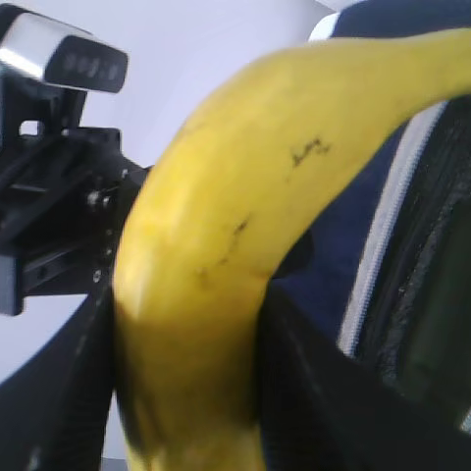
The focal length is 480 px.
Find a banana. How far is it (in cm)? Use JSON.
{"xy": [279, 139], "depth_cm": 9.5}
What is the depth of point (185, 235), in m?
0.095
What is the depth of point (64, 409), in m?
0.070
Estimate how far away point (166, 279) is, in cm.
9.6
